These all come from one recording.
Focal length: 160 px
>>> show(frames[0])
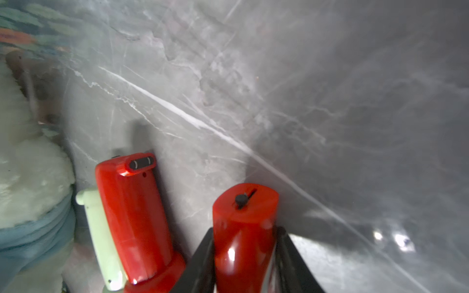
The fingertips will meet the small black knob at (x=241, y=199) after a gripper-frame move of 0.1 cm left, 3.1 cm up and 0.4 cm back.
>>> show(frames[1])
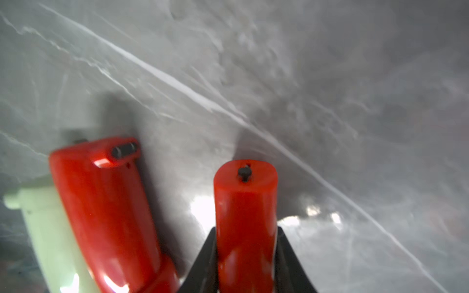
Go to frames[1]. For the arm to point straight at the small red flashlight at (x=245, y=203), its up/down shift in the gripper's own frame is 3.8 cm up.
